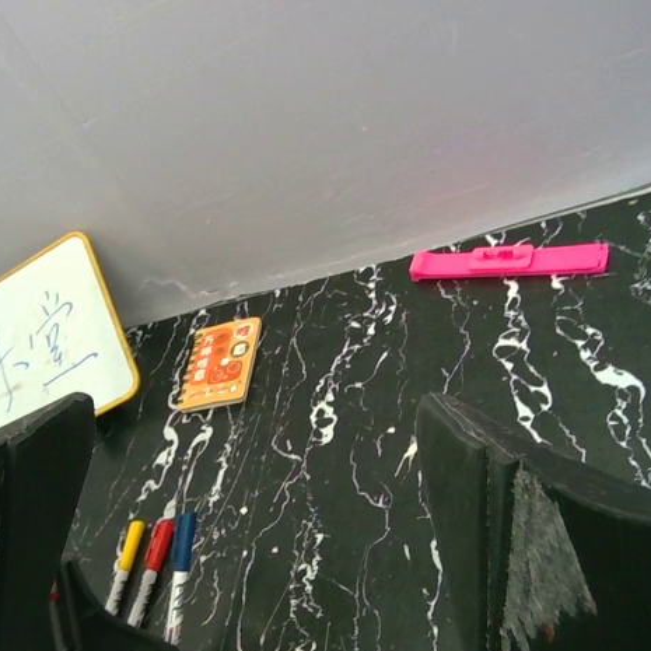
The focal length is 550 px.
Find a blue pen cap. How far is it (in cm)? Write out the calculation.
Location: (186, 524)
Edge pixels: (180, 571), (187, 512)
Size in pixels = √((187 - 180)² + (571 - 512)²) = 59 px
Physical size ≈ 4.7 cm
Depth = focal length · physical size / size in pixels = 550 · 4.7 / 59 = 43.8 cm
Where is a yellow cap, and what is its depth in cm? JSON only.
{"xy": [136, 528], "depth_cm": 48.0}
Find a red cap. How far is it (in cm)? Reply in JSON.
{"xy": [161, 538], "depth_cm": 45.9}
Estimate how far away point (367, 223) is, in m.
0.55
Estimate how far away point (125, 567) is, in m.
0.46
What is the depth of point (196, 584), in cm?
42.5
